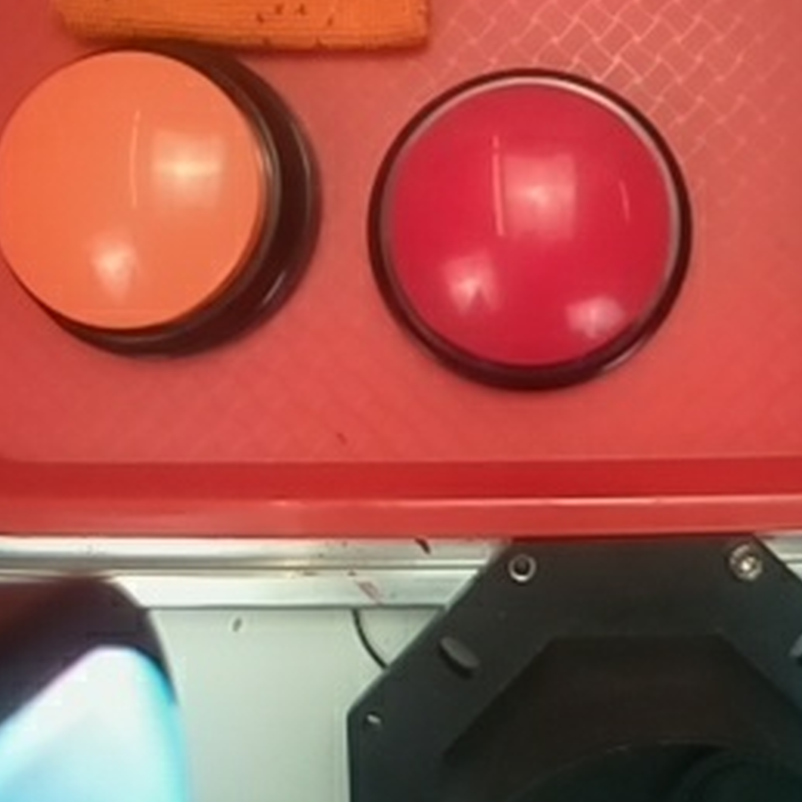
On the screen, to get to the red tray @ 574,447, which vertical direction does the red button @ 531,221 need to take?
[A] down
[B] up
[A] down
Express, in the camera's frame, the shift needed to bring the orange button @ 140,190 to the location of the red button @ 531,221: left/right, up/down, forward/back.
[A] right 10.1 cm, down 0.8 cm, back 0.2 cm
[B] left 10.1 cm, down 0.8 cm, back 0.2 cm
[A] right 10.1 cm, down 0.8 cm, back 0.2 cm
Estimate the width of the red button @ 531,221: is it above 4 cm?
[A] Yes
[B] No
[A] Yes
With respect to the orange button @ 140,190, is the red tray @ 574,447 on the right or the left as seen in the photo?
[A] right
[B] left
[A] right
